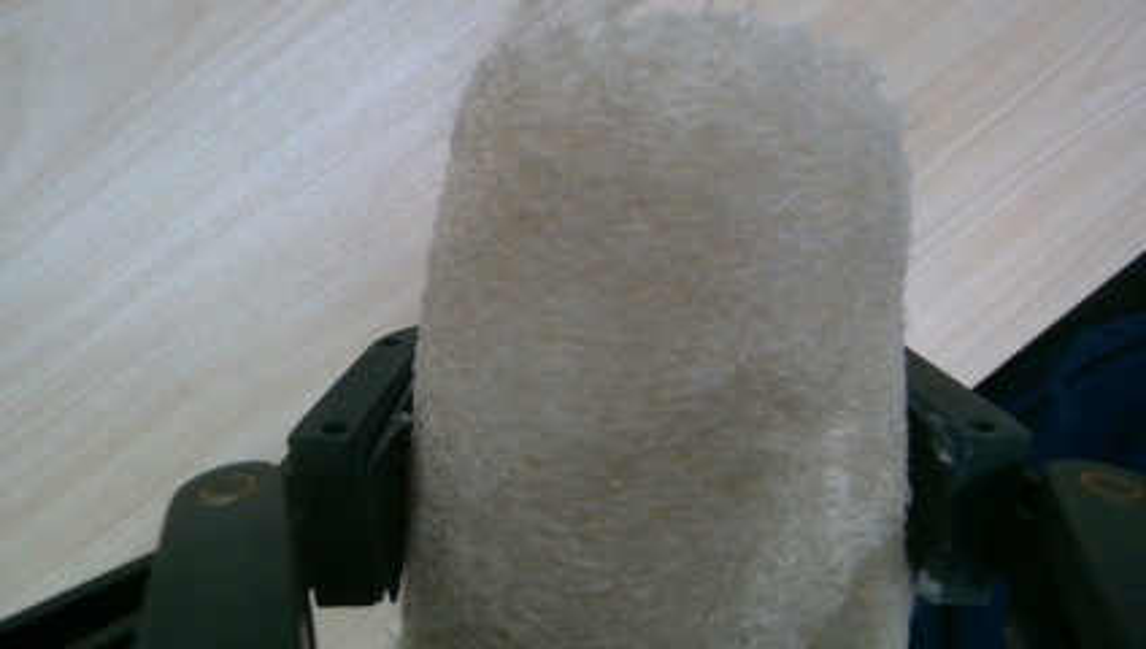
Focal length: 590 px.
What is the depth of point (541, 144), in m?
0.063
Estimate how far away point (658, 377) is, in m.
0.061
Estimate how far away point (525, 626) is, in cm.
6.3
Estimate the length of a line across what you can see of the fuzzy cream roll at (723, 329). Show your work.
True span ≈ 5.7 cm
Endpoints: (422, 329), (901, 329)
Apparent span = 901 − 422 = 479 px
